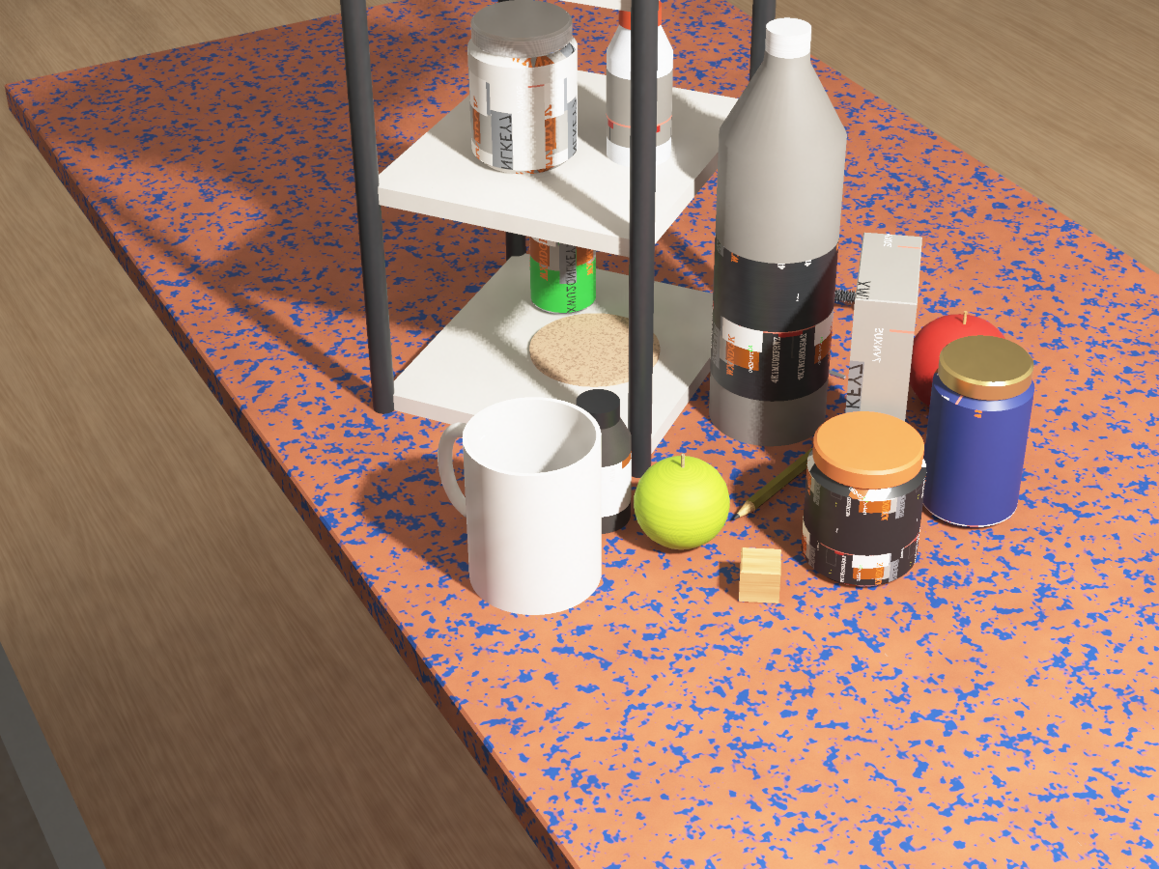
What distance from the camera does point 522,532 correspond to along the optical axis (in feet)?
4.130

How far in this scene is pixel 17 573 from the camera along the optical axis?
238.8 cm

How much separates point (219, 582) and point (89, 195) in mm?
704

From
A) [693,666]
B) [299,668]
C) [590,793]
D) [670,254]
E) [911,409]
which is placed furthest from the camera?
[299,668]

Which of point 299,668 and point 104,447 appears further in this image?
point 104,447

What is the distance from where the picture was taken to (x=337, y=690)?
7.251 feet

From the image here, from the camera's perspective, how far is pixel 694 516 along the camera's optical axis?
4.319 ft

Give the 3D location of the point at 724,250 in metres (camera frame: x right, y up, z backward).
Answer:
(0.102, 0.129, -1.385)

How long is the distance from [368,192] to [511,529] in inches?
11.16

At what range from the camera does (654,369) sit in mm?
1516

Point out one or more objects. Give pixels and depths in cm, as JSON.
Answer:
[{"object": "mug", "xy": [529, 514], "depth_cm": 125.0}, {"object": "jar", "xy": [522, 86], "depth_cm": 135.9}]

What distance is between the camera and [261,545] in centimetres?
243.0

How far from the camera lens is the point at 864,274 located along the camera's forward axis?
1.306m

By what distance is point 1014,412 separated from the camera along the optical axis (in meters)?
1.313

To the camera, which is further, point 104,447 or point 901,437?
point 104,447

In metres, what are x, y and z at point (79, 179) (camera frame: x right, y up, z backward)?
(-0.460, 0.235, -1.814)

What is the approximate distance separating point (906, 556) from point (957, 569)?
46mm

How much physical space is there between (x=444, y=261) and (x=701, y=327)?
251mm
